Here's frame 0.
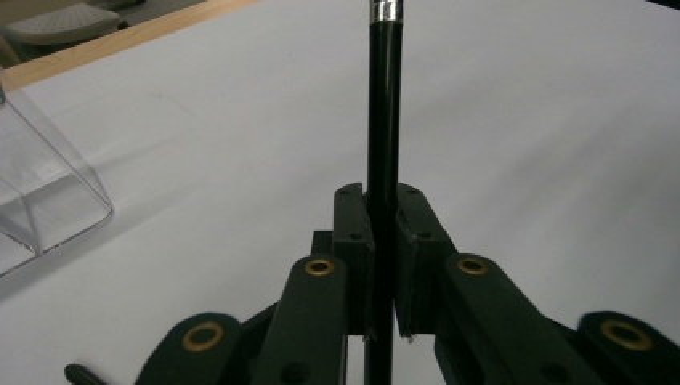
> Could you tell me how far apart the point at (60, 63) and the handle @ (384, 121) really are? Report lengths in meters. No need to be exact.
0.44 metres
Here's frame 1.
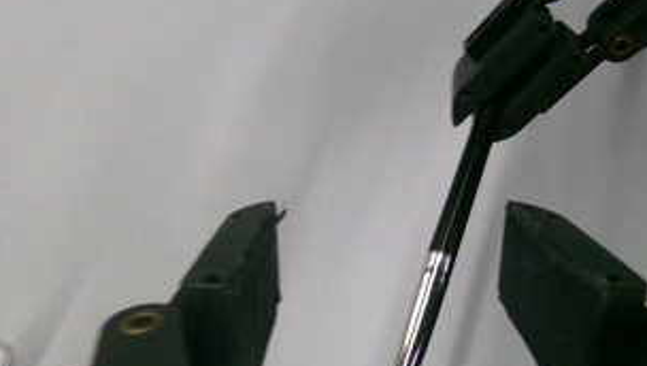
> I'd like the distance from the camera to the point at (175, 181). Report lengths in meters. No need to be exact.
0.27 metres
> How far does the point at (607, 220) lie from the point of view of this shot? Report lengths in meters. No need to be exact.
0.24 metres
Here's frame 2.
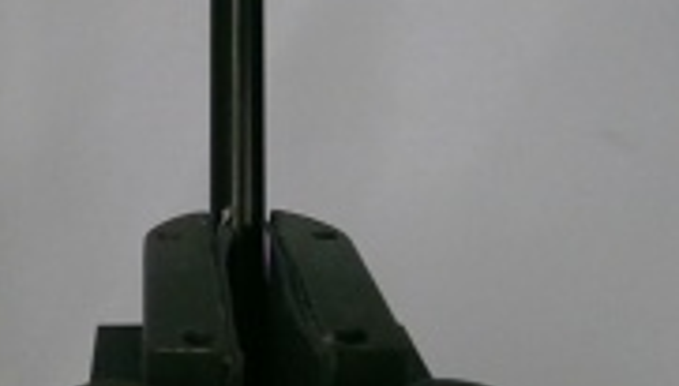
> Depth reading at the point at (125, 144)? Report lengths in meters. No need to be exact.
0.18 metres
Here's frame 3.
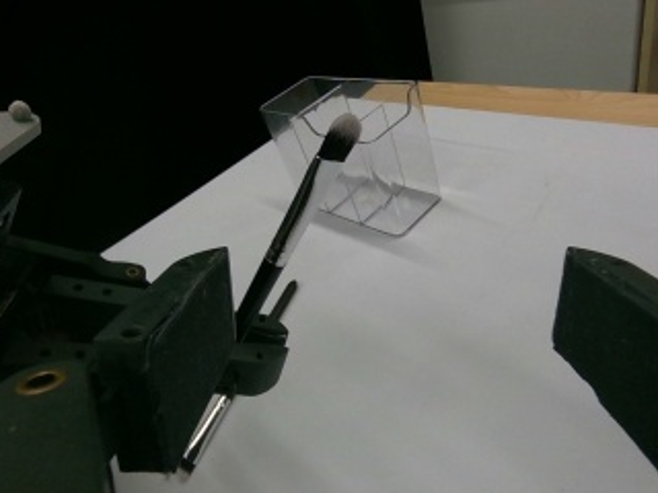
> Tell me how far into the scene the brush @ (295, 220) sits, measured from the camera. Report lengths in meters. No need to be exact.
0.14 metres
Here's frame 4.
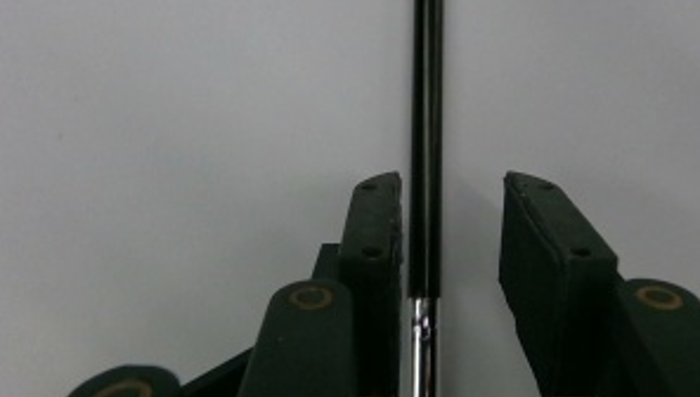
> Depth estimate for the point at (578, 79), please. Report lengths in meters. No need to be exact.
0.12 metres
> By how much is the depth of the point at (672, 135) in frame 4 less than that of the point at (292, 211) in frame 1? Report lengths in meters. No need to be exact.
0.14 metres
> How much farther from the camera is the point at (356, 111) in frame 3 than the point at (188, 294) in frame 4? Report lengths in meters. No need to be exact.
0.23 metres
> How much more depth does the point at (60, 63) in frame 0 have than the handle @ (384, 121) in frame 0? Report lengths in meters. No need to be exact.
0.29 metres
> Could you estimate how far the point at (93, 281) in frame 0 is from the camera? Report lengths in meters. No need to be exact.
0.19 metres
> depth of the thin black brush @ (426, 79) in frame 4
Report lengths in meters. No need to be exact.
0.12 metres
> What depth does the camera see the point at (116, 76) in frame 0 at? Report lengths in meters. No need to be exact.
0.31 metres
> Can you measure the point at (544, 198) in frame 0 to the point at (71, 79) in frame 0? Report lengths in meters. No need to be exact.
0.39 metres
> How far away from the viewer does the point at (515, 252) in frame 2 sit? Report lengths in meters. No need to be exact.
0.19 metres
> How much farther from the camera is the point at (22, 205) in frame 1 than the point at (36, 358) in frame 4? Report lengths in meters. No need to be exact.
0.15 metres
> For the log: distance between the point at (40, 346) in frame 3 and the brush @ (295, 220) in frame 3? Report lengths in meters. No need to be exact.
0.10 metres
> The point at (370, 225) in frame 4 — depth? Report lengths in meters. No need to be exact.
0.08 metres
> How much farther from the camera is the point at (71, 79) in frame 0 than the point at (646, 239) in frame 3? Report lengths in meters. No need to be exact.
0.05 metres
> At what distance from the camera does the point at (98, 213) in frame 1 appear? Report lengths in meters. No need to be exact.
0.27 metres
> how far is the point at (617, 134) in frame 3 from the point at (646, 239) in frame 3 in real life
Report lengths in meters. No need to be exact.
0.13 metres
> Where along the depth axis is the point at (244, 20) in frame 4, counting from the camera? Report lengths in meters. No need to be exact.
0.13 metres
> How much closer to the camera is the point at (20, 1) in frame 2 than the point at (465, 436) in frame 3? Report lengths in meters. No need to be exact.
0.03 metres
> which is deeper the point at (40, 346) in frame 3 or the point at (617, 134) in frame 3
the point at (617, 134) in frame 3
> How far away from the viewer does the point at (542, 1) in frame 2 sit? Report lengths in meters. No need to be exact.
0.21 metres
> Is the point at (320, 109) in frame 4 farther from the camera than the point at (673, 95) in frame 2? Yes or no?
no
